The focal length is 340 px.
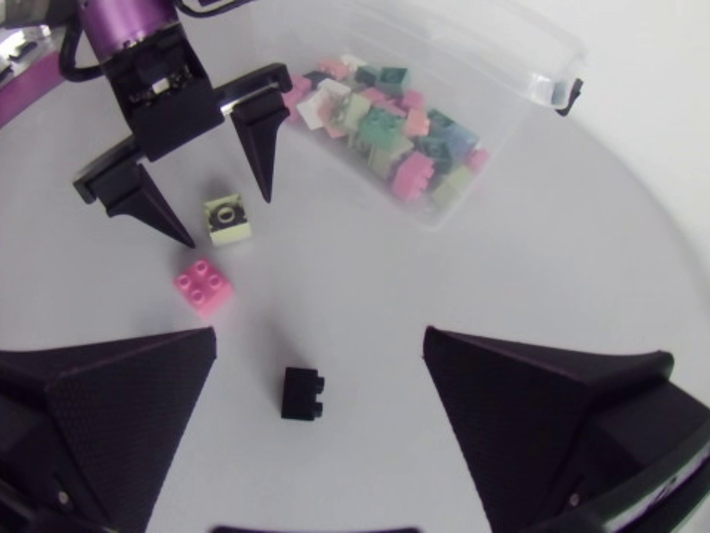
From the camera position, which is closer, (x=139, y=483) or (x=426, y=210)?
(x=139, y=483)

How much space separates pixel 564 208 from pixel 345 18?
0.321 metres

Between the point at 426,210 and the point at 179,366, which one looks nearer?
the point at 179,366

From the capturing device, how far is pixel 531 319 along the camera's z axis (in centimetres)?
26.6

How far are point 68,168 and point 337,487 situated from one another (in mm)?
410

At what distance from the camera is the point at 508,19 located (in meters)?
0.231

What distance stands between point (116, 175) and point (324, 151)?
203 millimetres

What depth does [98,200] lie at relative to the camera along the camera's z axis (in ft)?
0.830

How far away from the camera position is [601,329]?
0.895 feet

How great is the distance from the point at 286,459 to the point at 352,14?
0.925 ft

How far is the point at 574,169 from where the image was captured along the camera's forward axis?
1.274 feet

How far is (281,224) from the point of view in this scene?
0.891ft

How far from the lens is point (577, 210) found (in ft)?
1.138

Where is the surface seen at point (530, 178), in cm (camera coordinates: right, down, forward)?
(21.2, -10.2, 35.5)

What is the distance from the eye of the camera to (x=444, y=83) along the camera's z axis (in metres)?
0.168

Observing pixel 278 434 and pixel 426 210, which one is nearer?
pixel 278 434

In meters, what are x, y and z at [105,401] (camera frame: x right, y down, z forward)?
(-0.048, 0.028, 0.049)

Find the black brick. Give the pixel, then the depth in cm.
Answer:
(302, 393), 18.4 cm
